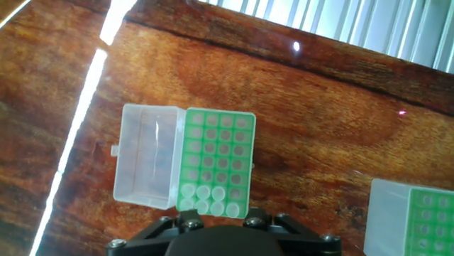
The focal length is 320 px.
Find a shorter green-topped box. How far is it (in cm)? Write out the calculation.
Position in the image: (220, 130)
Edges: (211, 214), (221, 110)
Size in the image = sqrt((221 - 211)^2 + (214 - 110)^2) = 104 px
Physical size: about 12.2 cm
Distance = focal length * physical size / size in the image = 320 * 12.2 / 104 = 37.5 cm
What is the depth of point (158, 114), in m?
0.471
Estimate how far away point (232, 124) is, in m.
0.384
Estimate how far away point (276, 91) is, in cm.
52.0
